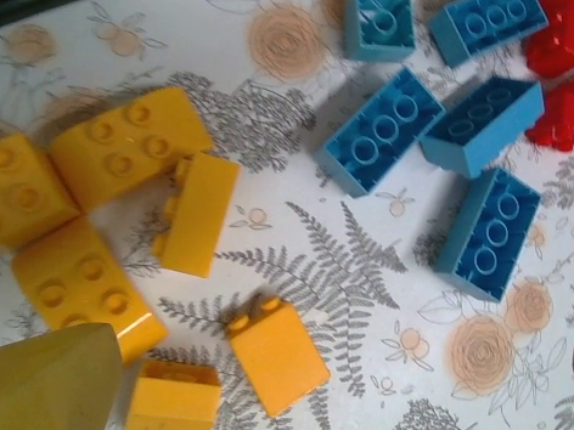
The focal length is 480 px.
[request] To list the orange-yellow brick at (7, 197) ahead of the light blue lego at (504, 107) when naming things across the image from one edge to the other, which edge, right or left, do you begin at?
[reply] left
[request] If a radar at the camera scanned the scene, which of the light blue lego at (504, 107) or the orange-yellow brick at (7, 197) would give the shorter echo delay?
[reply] the orange-yellow brick
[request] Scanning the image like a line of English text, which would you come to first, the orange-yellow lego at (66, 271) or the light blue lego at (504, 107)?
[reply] the orange-yellow lego
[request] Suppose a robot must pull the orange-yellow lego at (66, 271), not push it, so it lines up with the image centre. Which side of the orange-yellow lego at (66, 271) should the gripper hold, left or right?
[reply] right
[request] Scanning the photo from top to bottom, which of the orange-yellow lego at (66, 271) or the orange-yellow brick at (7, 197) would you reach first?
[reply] the orange-yellow brick
